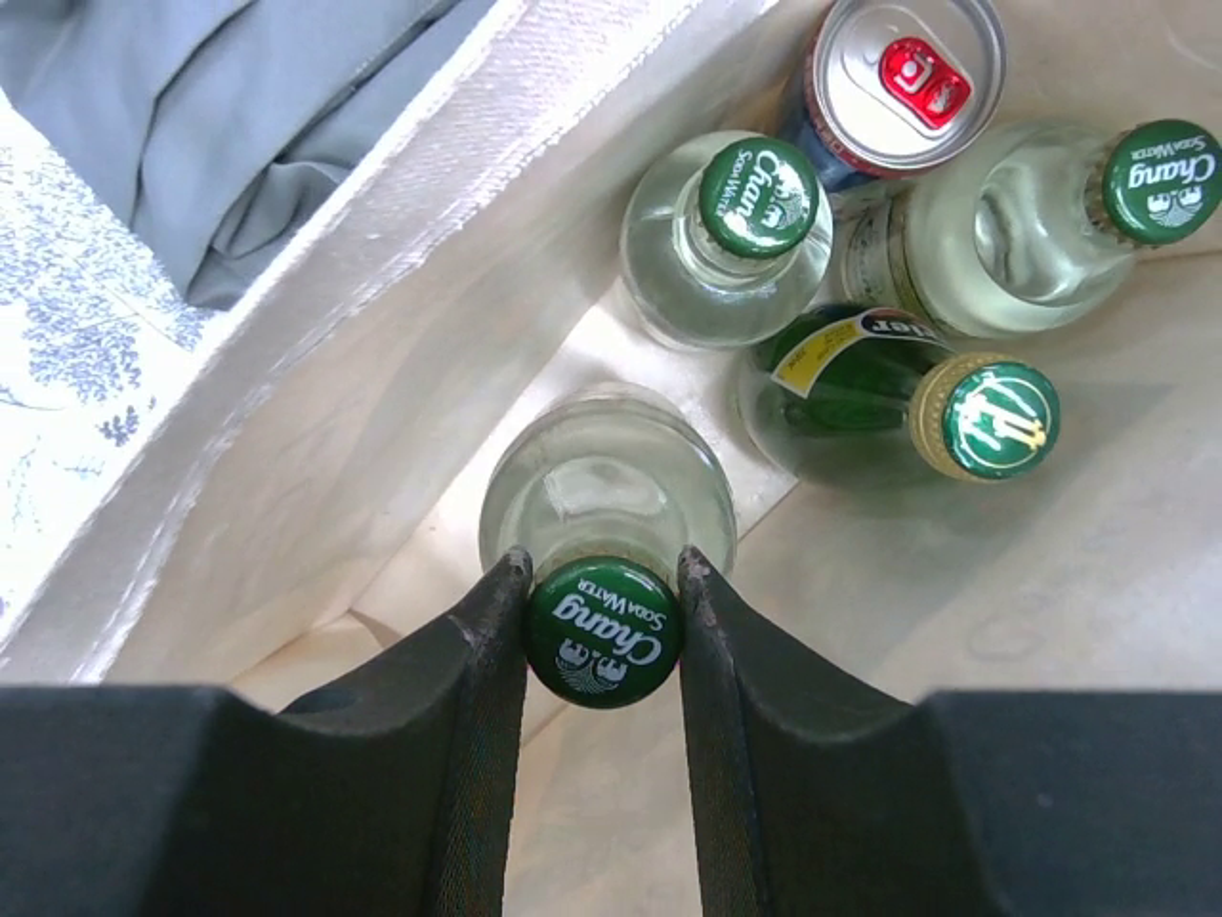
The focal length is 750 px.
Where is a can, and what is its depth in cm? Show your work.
Location: (898, 85)
Endpoints: (785, 97), (999, 97)
Span in the image = 999 − 785 = 214 px
True span ≈ 5.6 cm
Distance from the camera = focal length × true span / span in the image = 750 × 5.6 / 214 = 19.6 cm
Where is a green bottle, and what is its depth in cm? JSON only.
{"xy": [854, 400], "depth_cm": 20.7}
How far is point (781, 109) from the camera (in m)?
0.222
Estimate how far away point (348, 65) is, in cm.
28.8
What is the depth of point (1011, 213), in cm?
20.1
